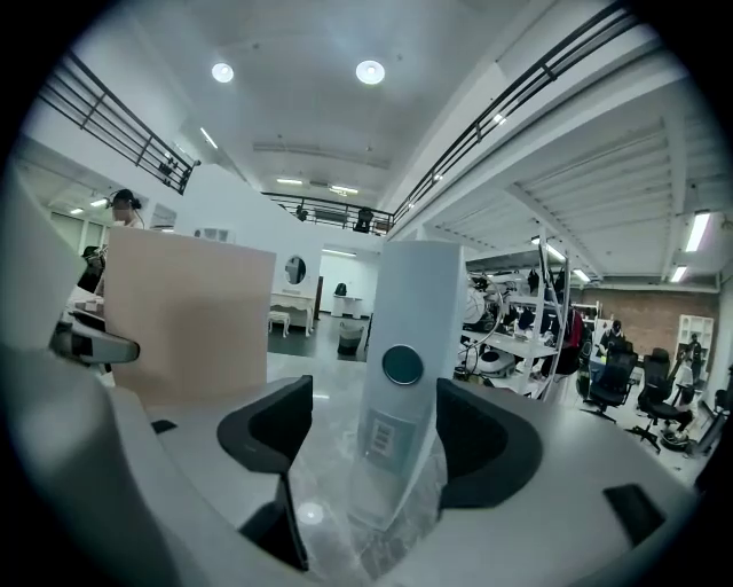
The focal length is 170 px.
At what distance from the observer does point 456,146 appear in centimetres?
215.9

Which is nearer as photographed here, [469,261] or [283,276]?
[469,261]

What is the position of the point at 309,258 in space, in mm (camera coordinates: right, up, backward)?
(-1247, 761, -3390)

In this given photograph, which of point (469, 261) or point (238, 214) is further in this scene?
point (238, 214)

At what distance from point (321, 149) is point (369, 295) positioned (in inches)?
224.09

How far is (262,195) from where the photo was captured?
9.961 ft

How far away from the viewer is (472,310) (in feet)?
1.63

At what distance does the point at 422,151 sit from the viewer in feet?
11.99

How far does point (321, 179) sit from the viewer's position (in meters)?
6.72

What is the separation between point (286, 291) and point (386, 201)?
5609mm

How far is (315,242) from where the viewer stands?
343.2cm

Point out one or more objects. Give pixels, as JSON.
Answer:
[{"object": "dark round disc", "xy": [401, 365]}]

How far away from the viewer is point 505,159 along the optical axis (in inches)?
44.18

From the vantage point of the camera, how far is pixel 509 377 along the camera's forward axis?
1293 millimetres

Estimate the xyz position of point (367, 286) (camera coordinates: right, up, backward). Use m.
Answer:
(-0.125, 0.344, -6.180)

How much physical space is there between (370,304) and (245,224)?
14.811ft

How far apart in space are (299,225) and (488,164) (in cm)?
336.3
